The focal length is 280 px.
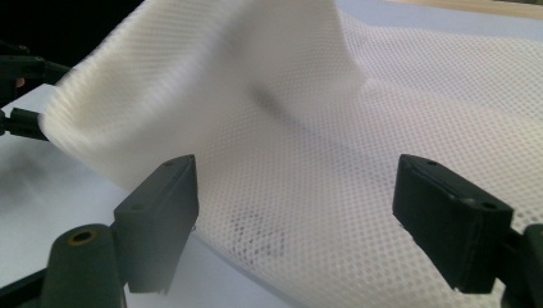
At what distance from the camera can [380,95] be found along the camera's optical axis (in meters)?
0.25

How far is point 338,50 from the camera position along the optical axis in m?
0.25

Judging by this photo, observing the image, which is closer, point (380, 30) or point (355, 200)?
point (355, 200)

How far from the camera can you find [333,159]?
218 millimetres

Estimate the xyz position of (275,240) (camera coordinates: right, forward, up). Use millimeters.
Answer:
(3, 184, -57)

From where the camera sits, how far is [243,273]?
183mm

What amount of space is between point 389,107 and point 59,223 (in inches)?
12.14

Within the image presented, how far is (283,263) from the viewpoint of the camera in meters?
0.17

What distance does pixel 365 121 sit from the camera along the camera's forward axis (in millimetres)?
235

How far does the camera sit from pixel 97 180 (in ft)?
0.89

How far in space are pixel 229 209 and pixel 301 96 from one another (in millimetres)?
115

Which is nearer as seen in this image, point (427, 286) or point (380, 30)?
point (427, 286)

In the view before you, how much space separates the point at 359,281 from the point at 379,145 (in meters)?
0.10

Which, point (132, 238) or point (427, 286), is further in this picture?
point (427, 286)

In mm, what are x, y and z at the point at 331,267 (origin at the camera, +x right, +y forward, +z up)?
(36, 168, -69)

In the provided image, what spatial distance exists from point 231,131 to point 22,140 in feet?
0.99

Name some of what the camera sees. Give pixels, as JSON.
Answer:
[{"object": "mesh bag", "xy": [307, 128]}]

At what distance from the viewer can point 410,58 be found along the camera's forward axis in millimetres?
274
